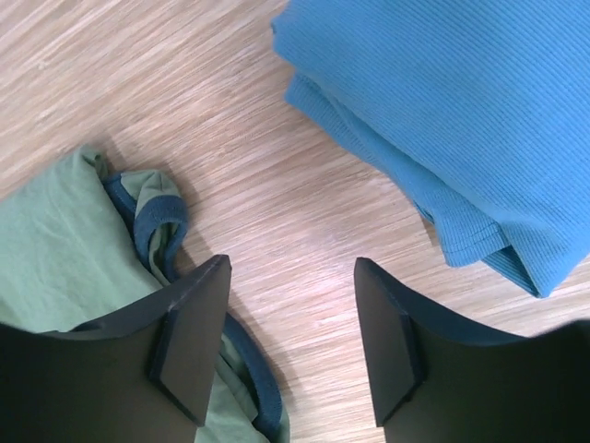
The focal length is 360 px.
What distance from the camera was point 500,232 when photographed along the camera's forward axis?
173 millimetres

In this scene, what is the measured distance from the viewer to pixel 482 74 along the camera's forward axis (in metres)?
0.132

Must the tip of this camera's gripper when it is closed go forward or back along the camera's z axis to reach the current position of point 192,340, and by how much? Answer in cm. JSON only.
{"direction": "back", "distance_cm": 4.8}

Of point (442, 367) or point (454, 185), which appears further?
point (454, 185)

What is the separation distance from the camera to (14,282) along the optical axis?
0.224m

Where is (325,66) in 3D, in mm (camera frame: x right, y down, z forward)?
(12, -63, 148)

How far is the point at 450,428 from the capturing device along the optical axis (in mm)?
66

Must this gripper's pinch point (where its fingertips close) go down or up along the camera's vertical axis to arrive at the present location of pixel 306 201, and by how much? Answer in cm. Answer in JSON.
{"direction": "up", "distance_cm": 2.9}

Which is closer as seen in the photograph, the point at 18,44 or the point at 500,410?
the point at 500,410

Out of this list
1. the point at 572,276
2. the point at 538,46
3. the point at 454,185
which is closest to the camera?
the point at 538,46

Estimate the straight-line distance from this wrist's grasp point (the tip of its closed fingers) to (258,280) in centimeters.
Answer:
8.6

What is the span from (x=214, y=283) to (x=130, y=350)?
2.44 inches

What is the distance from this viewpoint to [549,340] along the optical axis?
4.1 cm

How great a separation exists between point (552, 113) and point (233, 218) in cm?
16.3

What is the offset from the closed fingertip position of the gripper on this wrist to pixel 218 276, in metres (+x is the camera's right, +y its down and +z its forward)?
(-0.026, 0.002, -0.017)

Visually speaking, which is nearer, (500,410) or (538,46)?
(500,410)

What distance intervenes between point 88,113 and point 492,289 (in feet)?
0.846

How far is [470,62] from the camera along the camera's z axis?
132mm

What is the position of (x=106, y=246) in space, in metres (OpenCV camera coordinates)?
(-0.105, 0.014, 0.198)

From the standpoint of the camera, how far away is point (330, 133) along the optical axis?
0.601ft

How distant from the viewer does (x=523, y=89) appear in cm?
13.1

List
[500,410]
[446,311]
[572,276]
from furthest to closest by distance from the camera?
1. [572,276]
2. [446,311]
3. [500,410]

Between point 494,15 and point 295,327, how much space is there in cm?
19.3

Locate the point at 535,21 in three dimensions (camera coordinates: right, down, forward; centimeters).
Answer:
(8.4, -7.0, 12.5)

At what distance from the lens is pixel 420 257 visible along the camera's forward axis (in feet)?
0.675

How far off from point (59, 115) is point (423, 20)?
211 mm
